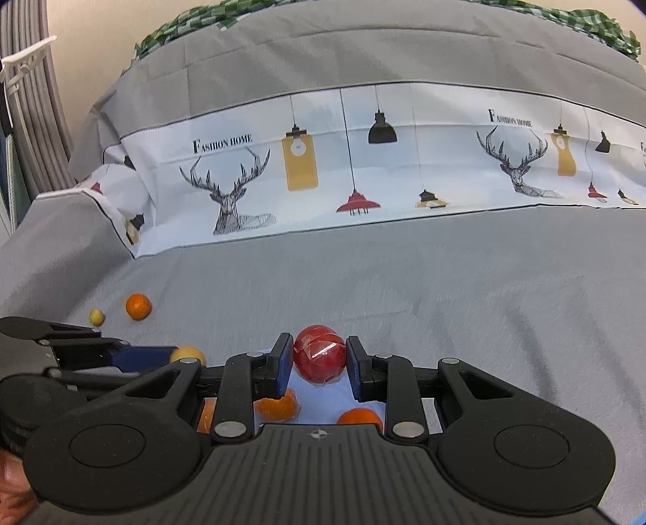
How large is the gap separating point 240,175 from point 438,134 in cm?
41.8

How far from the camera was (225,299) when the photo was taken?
1.320 feet

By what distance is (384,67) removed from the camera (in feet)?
1.605

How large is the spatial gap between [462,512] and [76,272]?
0.552 metres

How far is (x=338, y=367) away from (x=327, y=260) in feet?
1.037

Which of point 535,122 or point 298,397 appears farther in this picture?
point 535,122

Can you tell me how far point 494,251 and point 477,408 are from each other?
0.408m

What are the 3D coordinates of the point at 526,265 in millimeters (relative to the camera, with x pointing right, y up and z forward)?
(297, 10, 362)

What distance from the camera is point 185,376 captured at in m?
0.079

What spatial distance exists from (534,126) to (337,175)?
0.475m

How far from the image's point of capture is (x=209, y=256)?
0.496 metres

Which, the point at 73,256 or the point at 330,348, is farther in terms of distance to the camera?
the point at 73,256

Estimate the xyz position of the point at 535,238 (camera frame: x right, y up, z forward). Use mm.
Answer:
(356, 55, 406)

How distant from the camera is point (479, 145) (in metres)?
0.531

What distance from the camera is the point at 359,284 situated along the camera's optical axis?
0.388 metres

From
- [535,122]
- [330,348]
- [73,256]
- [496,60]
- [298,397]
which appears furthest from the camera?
[535,122]

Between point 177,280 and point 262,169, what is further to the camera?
point 262,169

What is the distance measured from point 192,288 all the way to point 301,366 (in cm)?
35.5

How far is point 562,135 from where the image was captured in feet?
1.601

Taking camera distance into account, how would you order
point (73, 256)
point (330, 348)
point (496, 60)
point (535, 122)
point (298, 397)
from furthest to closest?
point (535, 122)
point (496, 60)
point (73, 256)
point (298, 397)
point (330, 348)

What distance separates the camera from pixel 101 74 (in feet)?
1.997

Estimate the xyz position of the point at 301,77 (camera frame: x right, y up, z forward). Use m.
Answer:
(-0.038, 0.388, 0.512)

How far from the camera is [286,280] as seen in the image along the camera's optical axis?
417mm
